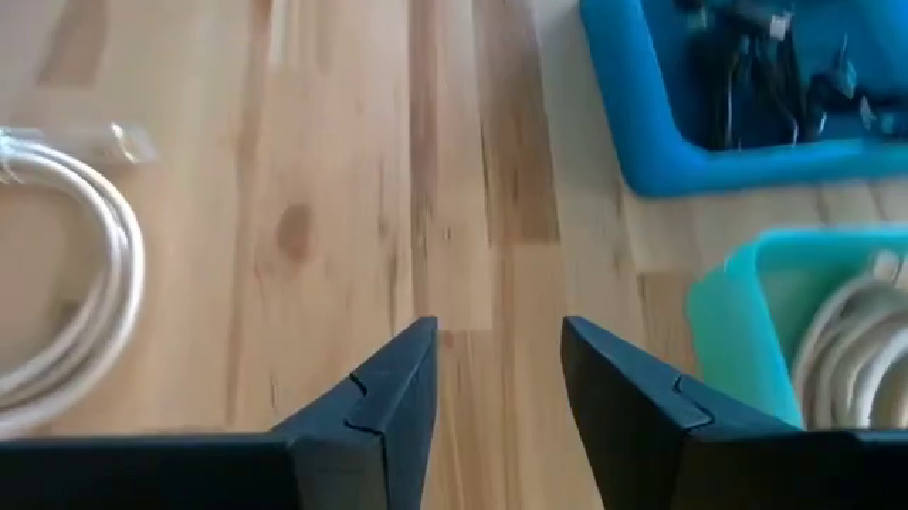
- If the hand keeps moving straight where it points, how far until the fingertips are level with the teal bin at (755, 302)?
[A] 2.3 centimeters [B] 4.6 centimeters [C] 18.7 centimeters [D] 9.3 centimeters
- D
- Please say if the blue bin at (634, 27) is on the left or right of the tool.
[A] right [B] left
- A
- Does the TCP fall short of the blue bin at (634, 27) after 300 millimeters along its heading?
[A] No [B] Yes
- A
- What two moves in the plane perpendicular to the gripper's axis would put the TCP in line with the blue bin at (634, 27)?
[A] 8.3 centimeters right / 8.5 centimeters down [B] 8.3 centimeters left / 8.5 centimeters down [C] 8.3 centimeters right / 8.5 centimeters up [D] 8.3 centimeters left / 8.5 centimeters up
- C
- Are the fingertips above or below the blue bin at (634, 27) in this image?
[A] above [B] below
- B
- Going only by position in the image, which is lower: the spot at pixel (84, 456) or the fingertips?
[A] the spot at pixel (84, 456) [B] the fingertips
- A
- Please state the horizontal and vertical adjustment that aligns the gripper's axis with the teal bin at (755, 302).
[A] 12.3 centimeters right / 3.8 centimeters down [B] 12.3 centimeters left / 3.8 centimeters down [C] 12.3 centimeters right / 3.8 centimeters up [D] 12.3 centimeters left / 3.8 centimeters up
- A
